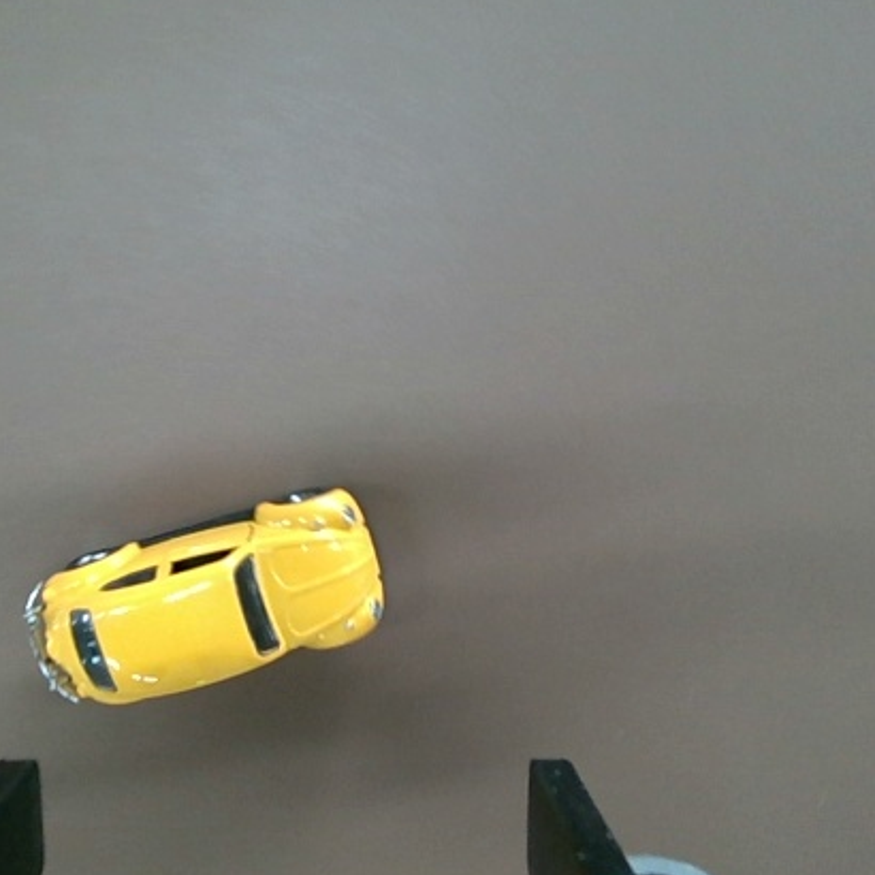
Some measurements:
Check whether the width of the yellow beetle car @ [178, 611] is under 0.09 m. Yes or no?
yes
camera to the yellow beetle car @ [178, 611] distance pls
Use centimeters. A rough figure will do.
The camera is 24 cm from the yellow beetle car @ [178, 611].
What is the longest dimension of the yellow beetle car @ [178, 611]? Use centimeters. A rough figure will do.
I'd put the yellow beetle car @ [178, 611] at 11 cm.
